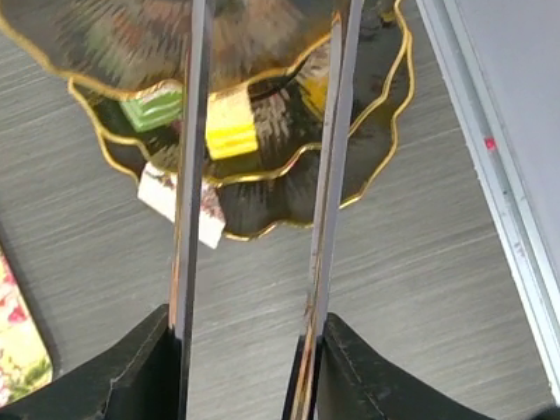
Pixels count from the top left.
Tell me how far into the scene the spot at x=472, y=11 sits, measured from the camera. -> 48.2 cm
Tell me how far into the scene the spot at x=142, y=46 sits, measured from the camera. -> 20.8 cm
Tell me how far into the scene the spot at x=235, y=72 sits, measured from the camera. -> 20.4 cm
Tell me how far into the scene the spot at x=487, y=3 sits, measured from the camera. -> 45.3 cm
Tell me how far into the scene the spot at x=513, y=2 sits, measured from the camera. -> 41.8 cm
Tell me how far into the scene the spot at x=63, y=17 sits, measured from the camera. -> 21.0 cm
